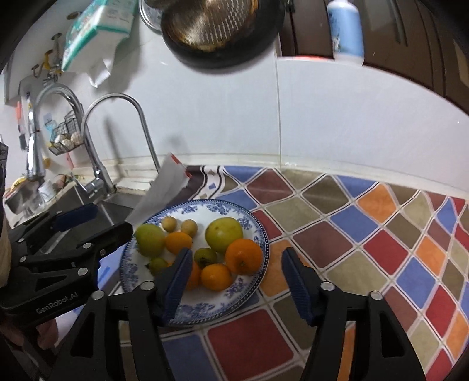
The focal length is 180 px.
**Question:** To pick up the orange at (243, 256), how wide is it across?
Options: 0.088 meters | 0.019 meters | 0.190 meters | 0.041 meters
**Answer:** 0.041 meters

